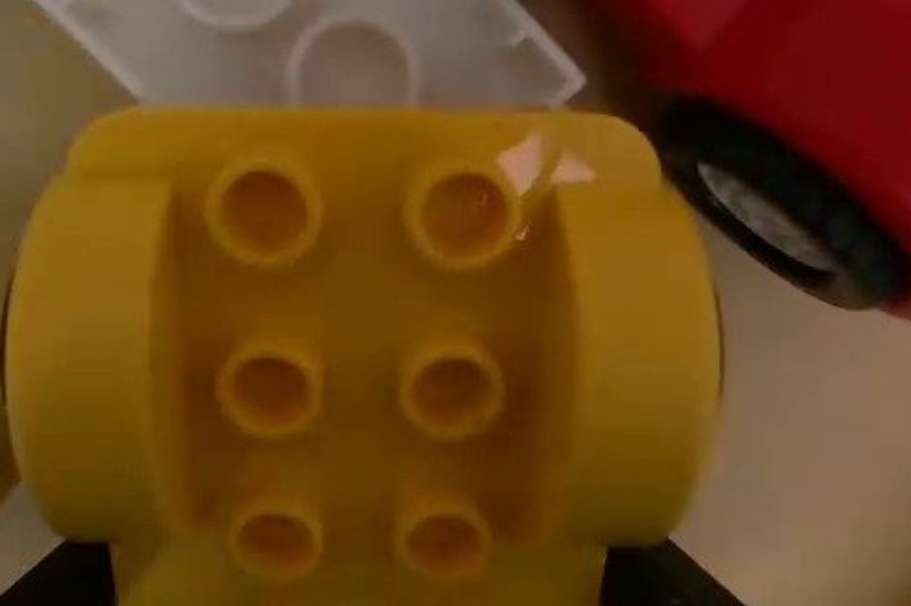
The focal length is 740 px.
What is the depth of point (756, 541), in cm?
9.8
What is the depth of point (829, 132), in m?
0.061
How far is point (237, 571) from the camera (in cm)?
7.3
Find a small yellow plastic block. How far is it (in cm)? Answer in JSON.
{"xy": [361, 374], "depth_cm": 6.7}
